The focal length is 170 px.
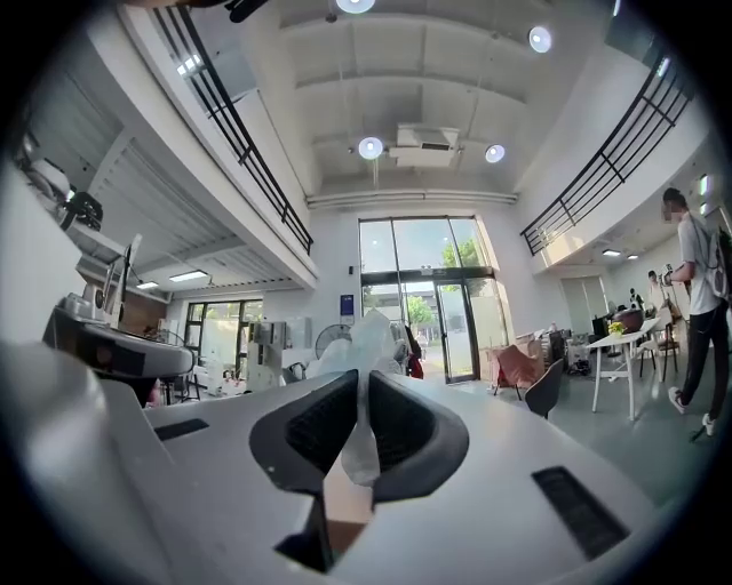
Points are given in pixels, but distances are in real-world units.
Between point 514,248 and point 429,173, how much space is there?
3485 millimetres

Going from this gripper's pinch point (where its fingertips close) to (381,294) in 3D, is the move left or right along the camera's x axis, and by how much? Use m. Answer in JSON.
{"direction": "right", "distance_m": 0.390}

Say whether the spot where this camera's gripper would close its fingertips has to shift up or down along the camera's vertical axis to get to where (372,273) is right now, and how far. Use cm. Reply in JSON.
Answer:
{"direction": "up", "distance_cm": 46.7}

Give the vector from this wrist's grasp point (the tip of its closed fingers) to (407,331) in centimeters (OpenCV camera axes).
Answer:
(85.8, 80.8, 332.1)

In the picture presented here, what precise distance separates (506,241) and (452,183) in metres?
2.424

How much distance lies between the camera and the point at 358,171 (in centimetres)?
474.7

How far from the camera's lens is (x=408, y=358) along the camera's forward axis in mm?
2757

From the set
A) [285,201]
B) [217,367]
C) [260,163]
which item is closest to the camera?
[260,163]

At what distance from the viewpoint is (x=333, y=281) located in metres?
4.188

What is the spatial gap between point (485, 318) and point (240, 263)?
5.870 m

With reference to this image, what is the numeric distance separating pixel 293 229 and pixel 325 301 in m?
1.804

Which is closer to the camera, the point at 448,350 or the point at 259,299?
the point at 448,350

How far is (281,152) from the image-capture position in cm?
293.3

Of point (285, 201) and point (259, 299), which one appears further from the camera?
point (259, 299)

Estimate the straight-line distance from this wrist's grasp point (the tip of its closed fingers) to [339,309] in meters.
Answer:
3.934

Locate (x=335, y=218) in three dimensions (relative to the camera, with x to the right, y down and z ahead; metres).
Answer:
(-0.874, -2.055, 4.768)

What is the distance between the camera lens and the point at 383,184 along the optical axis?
471.1cm

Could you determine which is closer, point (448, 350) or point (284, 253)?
point (284, 253)

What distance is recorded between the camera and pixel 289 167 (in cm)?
336.2

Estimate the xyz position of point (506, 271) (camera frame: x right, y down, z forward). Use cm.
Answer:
(376.5, -49.5, 391.1)

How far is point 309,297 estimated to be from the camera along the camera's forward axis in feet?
13.425

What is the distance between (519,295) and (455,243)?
2261 mm

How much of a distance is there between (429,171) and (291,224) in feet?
14.892

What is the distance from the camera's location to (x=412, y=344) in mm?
3359

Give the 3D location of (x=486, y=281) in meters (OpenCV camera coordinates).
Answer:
(3.328, -0.224, 4.225)

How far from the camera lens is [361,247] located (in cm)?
469.7

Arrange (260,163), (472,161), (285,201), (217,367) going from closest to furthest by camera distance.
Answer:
1. (260,163)
2. (285,201)
3. (217,367)
4. (472,161)
